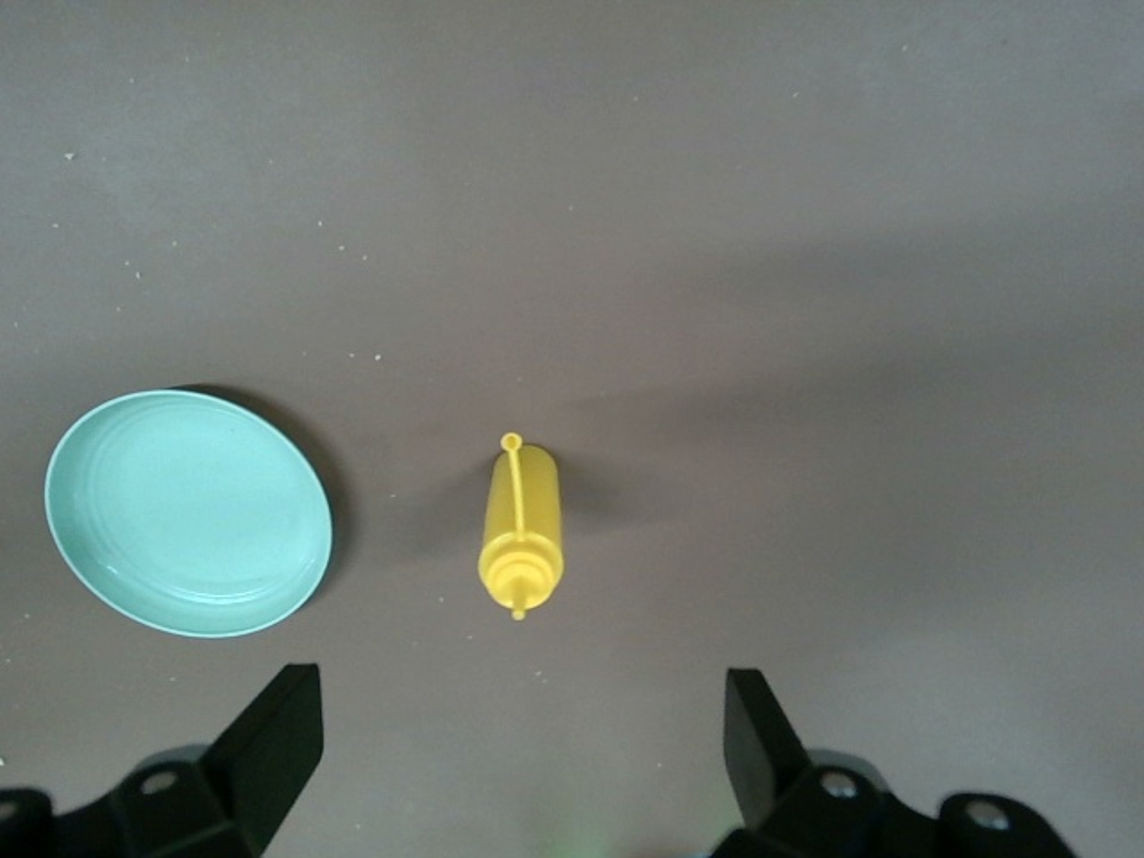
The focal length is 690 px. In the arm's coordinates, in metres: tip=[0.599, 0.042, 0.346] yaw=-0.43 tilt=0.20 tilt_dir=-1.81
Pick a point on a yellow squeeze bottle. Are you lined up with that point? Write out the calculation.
Yellow squeeze bottle: pixel (522, 555)
Spot straight below the gripper: (536, 364)
Offset right in the image ≈ -0.009 m
Offset up in the image ≈ -0.074 m
Image right, in the arm's axes = (cos(yaw), sin(yaw)) = (cos(-0.43), sin(-0.43)) = (0.909, -0.417)
Image up, in the arm's axes = (-sin(yaw), cos(yaw)) = (0.417, 0.909)
Move = offset right * image right + offset up * image up = -0.009 * (0.909, -0.417) + (-0.074) * (0.417, 0.909) = (-0.039, -0.064) m
Target = tip + move = (0.599, 0.042) + (-0.039, -0.064) = (0.560, -0.022) m
Distance to move = sqrt((-0.039)^2 + (-0.064)^2) = 0.075 m
Lined up (within 0.02 m)? 0.075 >= 0.02, so no
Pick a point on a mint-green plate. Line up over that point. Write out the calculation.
Mint-green plate: pixel (188, 513)
Spot straight below the gripper: (536, 364)
Offset right in the image ≈ -0.264 m
Offset up in the image ≈ -0.109 m
Image right, in the arm's axes = (cos(yaw), sin(yaw)) = (cos(-0.43), sin(-0.43)) = (0.909, -0.417)
Image up, in the arm's axes = (-sin(yaw), cos(yaw)) = (0.417, 0.909)
Move = offset right * image right + offset up * image up = -0.264 * (0.909, -0.417) + (-0.109) * (0.417, 0.909) = (-0.285, 0.011) m
Target = tip + move = (0.599, 0.042) + (-0.285, 0.011) = (0.314, 0.053) m
Distance to move = sqrt((-0.285)^2 + 0.011^2) = 0.285 m
Lined up already (within 0.02 m)? 0.285 >= 0.02, so no
